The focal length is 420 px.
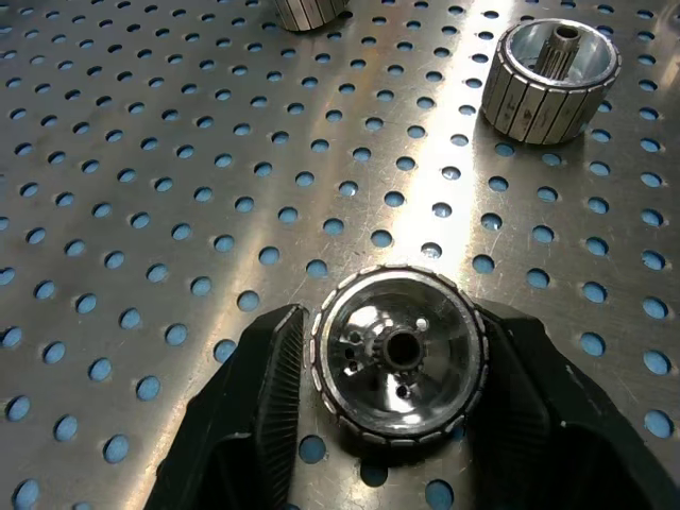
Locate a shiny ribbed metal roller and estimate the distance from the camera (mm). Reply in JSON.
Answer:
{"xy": [397, 355], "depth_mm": 93}

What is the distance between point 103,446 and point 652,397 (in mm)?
139

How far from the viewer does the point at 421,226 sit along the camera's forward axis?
132 millimetres

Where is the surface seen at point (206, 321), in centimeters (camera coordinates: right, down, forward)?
(-3.9, 1.9, 12.1)

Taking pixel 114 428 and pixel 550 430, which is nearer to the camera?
pixel 550 430

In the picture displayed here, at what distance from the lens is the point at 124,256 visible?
0.436ft

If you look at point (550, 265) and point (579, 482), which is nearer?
point (579, 482)

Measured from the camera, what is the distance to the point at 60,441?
10.7cm

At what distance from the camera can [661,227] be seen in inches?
5.02

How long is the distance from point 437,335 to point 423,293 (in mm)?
10

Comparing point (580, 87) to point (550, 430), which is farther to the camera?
point (580, 87)

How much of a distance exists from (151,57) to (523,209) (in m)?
0.168

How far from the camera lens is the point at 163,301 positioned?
0.409ft

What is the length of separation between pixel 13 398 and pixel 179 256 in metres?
0.058

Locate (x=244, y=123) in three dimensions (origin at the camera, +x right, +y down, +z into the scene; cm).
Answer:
(-3.7, -5.1, 16.0)

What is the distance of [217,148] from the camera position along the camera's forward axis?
0.506 feet

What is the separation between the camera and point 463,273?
12.3 centimetres

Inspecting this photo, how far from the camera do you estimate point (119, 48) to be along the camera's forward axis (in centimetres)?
19.3
